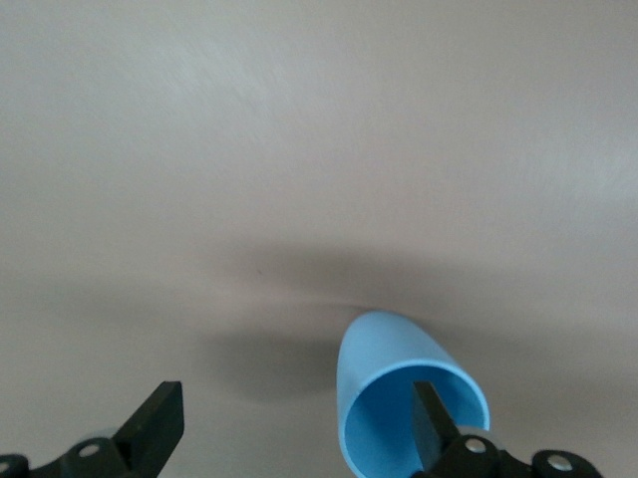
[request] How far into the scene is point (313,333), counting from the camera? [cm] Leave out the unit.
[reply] 29.3
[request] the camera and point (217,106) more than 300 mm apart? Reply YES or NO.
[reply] NO
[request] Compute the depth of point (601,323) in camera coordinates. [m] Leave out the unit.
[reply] 0.303
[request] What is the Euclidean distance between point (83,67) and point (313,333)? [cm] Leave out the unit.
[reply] 23.9
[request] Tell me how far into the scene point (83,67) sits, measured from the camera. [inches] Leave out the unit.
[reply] 9.7
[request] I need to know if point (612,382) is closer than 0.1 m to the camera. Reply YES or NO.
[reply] NO
